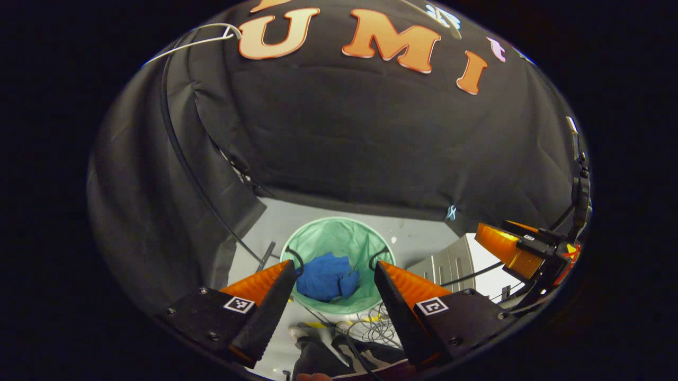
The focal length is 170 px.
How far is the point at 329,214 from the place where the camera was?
0.756 metres

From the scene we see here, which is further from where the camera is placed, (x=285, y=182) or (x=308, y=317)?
(x=285, y=182)

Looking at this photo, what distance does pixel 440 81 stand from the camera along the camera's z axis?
1.158 feet

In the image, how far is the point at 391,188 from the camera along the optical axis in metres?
0.678

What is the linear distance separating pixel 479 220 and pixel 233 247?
1.130 meters

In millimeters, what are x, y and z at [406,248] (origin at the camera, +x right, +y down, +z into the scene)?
(287, 264, 637)

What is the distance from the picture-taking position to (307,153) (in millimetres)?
604

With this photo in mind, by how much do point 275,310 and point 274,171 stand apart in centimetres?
66.7

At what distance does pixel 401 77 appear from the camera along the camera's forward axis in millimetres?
373

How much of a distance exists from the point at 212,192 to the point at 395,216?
2.608 feet

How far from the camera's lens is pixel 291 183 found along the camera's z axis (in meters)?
0.717

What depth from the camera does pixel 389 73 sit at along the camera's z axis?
0.369m

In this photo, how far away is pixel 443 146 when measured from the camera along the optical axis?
20.31 inches

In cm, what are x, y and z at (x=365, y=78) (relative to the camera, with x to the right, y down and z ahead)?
(8.3, -39.1, 39.2)

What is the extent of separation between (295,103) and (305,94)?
47 millimetres

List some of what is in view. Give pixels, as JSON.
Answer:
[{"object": "round green mesh laundry hamper", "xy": [339, 238]}, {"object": "thin white hanger wire", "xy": [203, 42]}]

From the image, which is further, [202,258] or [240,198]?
[240,198]

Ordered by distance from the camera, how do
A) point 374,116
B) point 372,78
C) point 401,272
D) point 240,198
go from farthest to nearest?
point 240,198, point 374,116, point 372,78, point 401,272
